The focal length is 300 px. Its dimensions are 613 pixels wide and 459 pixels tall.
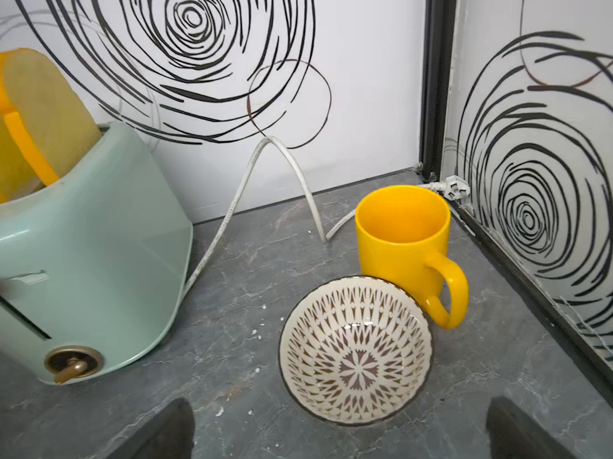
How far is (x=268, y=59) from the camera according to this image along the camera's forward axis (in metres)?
0.422

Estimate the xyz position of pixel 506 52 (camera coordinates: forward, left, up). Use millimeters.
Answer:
(308, -216, 178)

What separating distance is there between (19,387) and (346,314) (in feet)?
1.113

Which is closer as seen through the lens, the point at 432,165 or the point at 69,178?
the point at 69,178

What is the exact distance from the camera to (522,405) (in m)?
0.208

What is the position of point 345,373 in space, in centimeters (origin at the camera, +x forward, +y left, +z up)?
(24.7, -3.3, -11.3)

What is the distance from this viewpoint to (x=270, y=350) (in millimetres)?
298

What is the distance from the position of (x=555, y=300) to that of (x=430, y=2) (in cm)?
37.6

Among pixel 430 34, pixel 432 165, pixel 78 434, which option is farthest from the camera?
pixel 432 165

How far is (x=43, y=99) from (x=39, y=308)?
167 millimetres

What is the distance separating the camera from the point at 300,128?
47.5cm

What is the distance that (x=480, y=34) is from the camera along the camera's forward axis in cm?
34.3

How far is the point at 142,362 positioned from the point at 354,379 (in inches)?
8.61

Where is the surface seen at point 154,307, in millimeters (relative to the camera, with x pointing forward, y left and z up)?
(312, 146, -72)

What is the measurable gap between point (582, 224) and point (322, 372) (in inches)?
10.62

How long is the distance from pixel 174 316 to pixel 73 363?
83mm

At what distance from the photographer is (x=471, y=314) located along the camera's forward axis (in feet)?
0.891

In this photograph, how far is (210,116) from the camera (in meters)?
0.456

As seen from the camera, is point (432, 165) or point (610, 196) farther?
point (432, 165)

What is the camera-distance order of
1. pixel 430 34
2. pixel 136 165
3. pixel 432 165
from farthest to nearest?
1. pixel 432 165
2. pixel 430 34
3. pixel 136 165

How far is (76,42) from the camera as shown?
1.316 feet

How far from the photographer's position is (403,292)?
0.781 feet

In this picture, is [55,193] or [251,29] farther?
[251,29]
